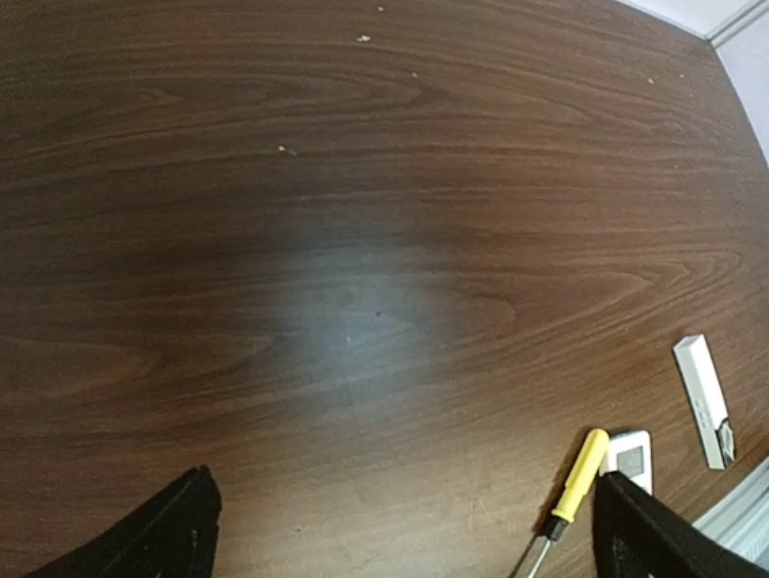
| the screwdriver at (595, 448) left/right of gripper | right |
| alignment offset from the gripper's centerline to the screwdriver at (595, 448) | right 6 in / down 7 in |
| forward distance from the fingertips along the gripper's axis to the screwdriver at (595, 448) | 7 in |
